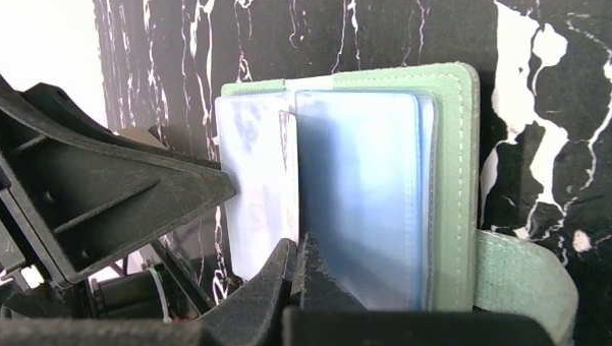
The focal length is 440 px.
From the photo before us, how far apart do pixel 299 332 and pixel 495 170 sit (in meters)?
0.092

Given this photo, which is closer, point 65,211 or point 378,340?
point 378,340

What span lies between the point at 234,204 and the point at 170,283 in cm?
22.2

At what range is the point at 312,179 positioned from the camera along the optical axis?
0.160 metres

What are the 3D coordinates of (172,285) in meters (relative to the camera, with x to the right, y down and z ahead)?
(-0.121, 0.103, 0.400)

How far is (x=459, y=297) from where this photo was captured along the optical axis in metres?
0.112

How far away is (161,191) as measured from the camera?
203mm

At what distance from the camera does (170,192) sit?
0.668ft

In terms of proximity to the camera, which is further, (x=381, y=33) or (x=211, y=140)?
(x=211, y=140)

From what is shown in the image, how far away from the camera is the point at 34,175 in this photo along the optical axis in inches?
7.72

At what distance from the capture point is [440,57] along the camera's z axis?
0.120 m

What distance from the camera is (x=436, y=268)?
11.8 cm

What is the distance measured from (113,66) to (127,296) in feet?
0.852

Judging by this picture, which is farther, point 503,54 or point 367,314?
point 503,54

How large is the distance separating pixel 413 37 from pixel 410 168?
0.039m

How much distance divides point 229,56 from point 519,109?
0.550ft

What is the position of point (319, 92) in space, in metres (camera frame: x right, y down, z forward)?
(0.005, -0.027, 0.151)

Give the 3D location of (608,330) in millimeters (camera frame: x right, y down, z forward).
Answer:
(66, 34, 91)

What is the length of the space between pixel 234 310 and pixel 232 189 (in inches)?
5.08

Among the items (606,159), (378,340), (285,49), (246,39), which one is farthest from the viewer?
(246,39)

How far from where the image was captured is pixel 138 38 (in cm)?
39.0

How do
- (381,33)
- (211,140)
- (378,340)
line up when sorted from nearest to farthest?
(378,340)
(381,33)
(211,140)

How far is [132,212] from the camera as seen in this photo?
0.203m
